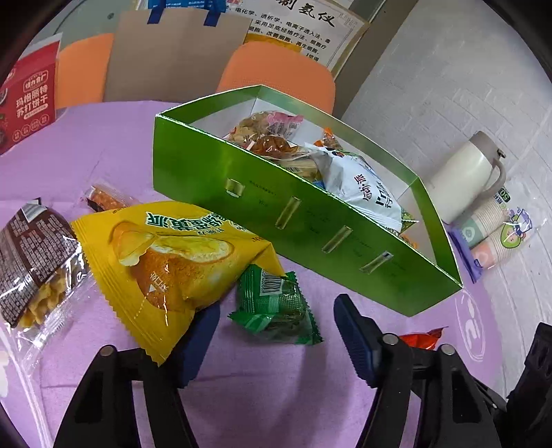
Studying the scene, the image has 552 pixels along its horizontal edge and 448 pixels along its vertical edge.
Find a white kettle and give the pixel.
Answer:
(466, 179)

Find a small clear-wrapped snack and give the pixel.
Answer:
(104,198)

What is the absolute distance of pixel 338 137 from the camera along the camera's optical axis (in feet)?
0.882

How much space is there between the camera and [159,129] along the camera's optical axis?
0.361 feet

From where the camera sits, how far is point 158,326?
0.201ft

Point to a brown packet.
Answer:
(31, 262)

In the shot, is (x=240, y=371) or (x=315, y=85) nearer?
(x=240, y=371)

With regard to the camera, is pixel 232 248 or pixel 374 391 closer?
pixel 232 248

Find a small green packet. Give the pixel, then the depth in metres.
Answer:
(276, 307), 0.104 metres

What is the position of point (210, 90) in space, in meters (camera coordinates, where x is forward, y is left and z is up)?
(0.520, 0.209, 0.476)

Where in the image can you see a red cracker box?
(31, 100)

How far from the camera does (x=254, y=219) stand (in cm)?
14.5

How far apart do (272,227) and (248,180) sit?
38 mm

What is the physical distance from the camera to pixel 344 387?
4.65 inches

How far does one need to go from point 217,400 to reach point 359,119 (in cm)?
104.4

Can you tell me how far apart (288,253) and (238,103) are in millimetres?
194

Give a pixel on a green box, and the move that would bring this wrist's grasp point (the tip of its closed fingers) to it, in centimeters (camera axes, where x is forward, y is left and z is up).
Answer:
(304,214), offset (-0.1, -1.7, 5.2)

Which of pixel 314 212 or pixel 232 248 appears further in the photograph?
pixel 314 212

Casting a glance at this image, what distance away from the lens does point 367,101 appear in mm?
736

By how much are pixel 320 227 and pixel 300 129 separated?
0.688 feet

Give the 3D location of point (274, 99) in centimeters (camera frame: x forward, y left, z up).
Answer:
(25.3, 0.4, 20.2)

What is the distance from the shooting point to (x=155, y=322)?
0.201 feet

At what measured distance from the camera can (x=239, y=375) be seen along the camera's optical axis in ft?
0.338
